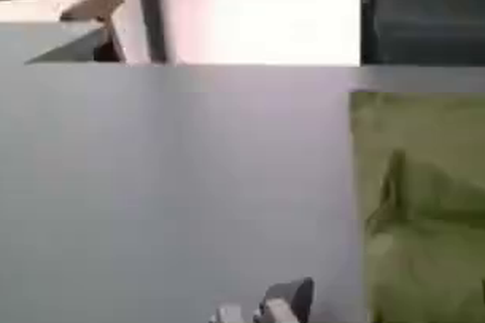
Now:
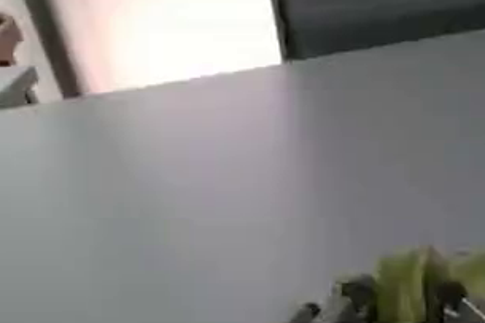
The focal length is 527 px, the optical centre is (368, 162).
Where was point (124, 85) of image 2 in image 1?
[208, 63]
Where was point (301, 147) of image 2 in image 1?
[323, 159]
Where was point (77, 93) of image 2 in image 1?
[164, 62]
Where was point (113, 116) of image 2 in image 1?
[150, 88]
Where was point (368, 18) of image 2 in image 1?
[455, 36]
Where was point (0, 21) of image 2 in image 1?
out of view
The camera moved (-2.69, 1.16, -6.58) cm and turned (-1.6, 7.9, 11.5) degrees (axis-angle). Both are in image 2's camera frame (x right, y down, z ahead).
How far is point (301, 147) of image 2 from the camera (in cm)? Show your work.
Same point in image 1: (323, 159)
Lens distortion: small
Corrected for the turn = (323, 159) rotated by (1.6, -7.9, -11.5) degrees = (248, 161)
Parallax in x = 248 - 301 = -53 px
Pixels from centre = 248 - 368 = -120 px
Depth = (focal length * move right - pixels from centre * move ahead) / parallax = (527 * (-2.69) - (-120) * (-6.58)) / (-53) = (-1417.63 - 789.6) / (-53) = -2207.23 / (-53) = 41.6 cm
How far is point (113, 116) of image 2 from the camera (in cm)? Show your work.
Same point in image 1: (150, 88)
Lens distortion: small
Corrected for the turn = (150, 88) rotated by (1.6, -7.9, -11.5) degrees = (46, 123)
Parallax in x = 46 - 113 = -67 px
Pixels from centre = 46 - 368 = -322 px
Depth = (focal length * move right - pixels from centre * move ahead) / parallax = (527 * (-2.69) - (-322) * (-6.58)) / (-67) = (-1417.63 - 2118.76) / (-67) = -3536.39 / (-67) = 52.8 cm
